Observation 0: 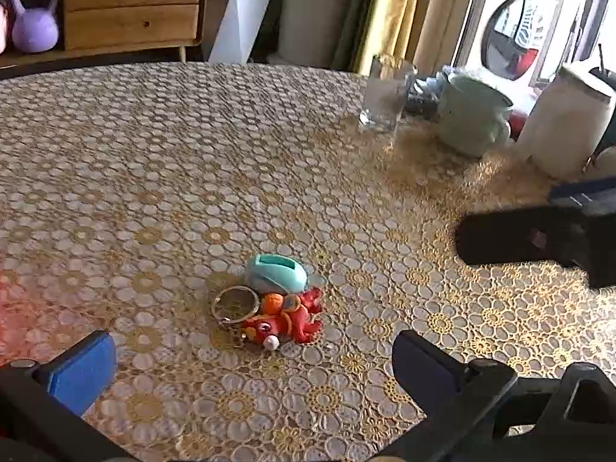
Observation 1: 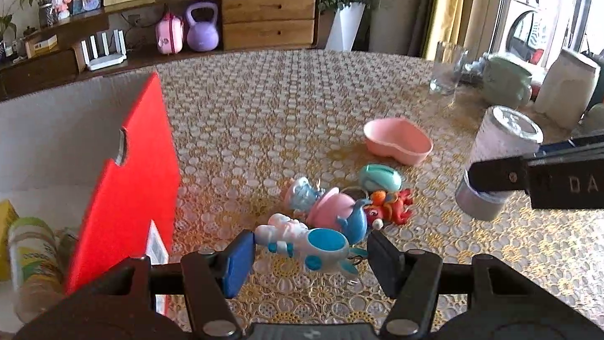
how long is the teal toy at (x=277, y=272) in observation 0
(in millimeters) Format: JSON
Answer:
{"result_mm": 39}
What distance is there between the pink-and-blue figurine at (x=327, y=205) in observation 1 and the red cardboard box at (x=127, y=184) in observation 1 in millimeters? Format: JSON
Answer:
{"result_mm": 137}
